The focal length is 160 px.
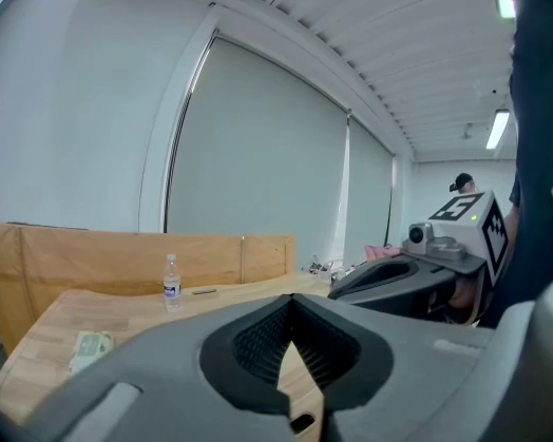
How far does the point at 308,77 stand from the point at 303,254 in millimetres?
1913

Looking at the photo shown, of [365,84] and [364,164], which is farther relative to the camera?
[364,164]

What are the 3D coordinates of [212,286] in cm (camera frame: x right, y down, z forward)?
(-35.1, 35.4, 81.6)

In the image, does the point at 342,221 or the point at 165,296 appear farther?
the point at 342,221

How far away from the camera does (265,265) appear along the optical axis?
1032 mm

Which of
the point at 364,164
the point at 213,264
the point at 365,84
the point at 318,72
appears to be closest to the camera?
the point at 213,264

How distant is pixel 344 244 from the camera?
79.10 inches

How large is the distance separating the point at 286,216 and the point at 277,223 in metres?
0.114

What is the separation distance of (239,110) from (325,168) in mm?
1061

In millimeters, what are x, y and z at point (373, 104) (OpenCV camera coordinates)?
(1385, -1735, 1771)

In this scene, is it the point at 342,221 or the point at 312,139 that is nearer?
the point at 312,139

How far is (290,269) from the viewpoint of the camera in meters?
1.158

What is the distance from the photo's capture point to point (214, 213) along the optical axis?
42.50 inches

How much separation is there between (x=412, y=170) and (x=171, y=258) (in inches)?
194.86

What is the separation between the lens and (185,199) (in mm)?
958

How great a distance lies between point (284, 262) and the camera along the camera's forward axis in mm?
1124

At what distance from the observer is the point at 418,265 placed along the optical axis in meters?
0.117

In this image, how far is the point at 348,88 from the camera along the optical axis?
1496 millimetres

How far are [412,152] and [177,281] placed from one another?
4.964 metres

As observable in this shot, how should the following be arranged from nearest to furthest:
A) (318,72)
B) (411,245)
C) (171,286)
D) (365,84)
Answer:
(411,245) → (171,286) → (318,72) → (365,84)

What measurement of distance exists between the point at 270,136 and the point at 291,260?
1.022m

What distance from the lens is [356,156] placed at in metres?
2.010

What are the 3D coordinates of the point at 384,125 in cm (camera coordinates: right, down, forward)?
(181.3, -166.3, 209.6)
